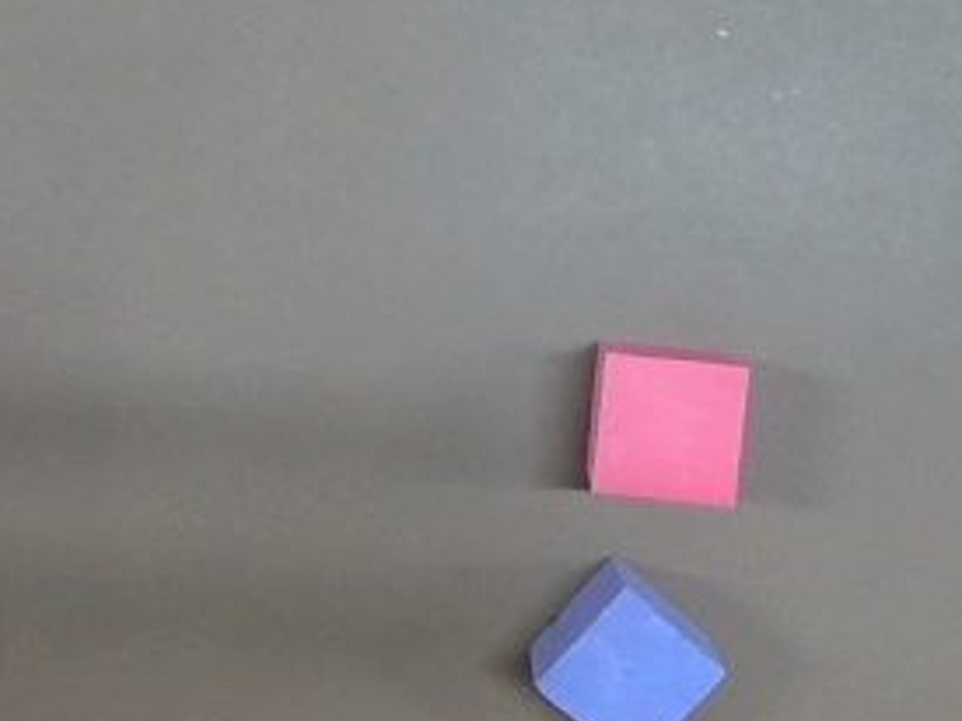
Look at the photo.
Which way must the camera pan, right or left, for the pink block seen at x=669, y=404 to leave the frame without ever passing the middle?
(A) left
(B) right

(A) left

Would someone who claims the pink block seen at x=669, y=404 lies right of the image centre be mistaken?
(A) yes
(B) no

(B) no

